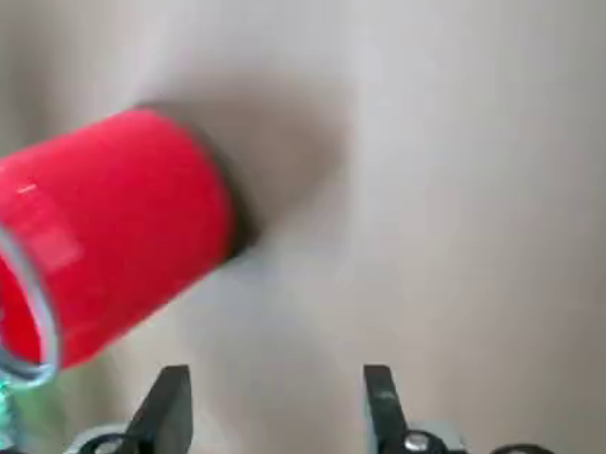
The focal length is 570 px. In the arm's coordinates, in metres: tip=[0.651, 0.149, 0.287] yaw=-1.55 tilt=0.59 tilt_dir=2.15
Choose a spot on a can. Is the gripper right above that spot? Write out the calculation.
Can: pixel (111, 225)
Where the gripper would land: (508, 119)
Error right in the image ≈ -0.255 m
Error up in the image ≈ -0.085 m
Image right, in the arm's axes = (cos(yaw), sin(yaw)) = (cos(-1.55), sin(-1.55)) = (0.021, -1.000)
Image up, in the arm's axes = (-sin(yaw), cos(yaw)) = (1.000, 0.021)
Move = error right × image right + error up × image up = -0.255 × (0.021, -1.000) + (-0.085) × (1.000, 0.021) = (-0.090, 0.253) m
New position = tip + move = (0.651, 0.149) + (-0.090, 0.253) = (0.561, 0.402) m
Length of the move = √((-0.090)² + 0.253²) = 0.269 m
Lined up (within 0.02 m)? 0.269 ≥ 0.02, so no
